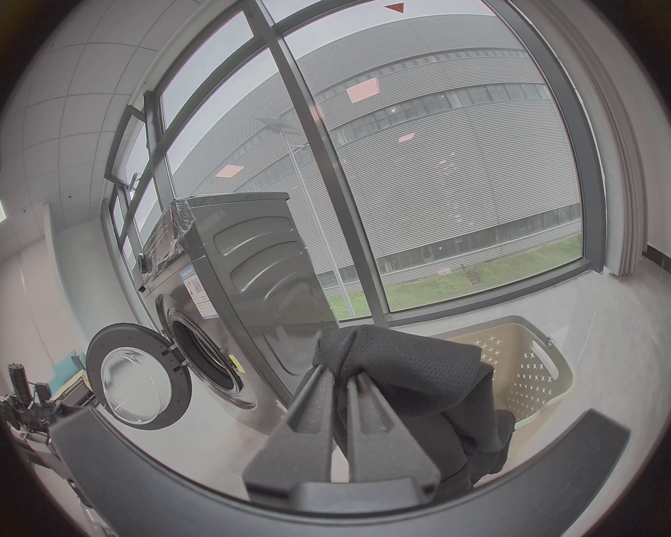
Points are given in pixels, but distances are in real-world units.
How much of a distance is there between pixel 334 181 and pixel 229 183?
33.06 inches

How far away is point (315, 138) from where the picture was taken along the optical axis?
2.320 feet

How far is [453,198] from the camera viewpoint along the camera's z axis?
0.763m

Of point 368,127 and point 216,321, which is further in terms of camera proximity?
point 368,127

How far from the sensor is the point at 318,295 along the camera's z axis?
63.5cm

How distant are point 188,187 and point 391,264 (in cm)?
174.1

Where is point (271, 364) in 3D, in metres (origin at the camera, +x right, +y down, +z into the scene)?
(-0.144, 0.217, 0.364)

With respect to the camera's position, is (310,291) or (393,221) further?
(393,221)

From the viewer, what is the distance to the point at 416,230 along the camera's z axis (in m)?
0.878

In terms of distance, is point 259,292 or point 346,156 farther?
point 346,156

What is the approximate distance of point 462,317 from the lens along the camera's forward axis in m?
0.840

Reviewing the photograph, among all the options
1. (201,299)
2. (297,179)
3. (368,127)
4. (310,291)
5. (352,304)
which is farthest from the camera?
(352,304)

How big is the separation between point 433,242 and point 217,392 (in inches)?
47.10

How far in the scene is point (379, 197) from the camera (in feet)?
2.852

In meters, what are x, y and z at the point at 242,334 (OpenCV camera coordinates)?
(-0.187, 0.132, 0.323)

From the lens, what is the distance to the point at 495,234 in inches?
29.80

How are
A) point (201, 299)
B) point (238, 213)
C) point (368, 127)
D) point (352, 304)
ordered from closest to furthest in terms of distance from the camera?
point (201, 299) < point (238, 213) < point (368, 127) < point (352, 304)

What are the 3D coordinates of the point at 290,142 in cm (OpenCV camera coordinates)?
(-25.6, -69.7, 86.8)

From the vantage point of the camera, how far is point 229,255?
343 millimetres

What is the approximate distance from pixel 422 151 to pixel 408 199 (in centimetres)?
24.6

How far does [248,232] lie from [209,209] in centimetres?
11.0

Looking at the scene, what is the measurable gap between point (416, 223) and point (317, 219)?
0.523 m

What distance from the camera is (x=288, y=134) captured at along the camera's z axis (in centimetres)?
85.2
